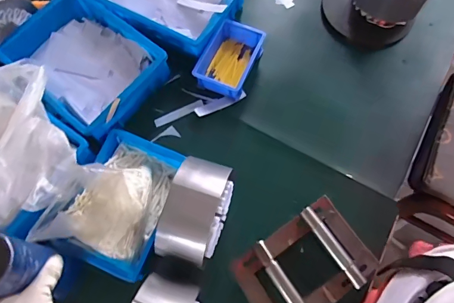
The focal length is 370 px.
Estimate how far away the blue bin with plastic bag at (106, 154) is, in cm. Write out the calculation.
Edge pixels: (149, 141), (93, 266)
Actual size ≈ 21.2 cm
Size in the image = sqrt((149 - 93)^2 + (266 - 141)^2) = 137 px
Depth = focal length * actual size / size in the image = 370 * 21.2 / 137 = 57.3 cm
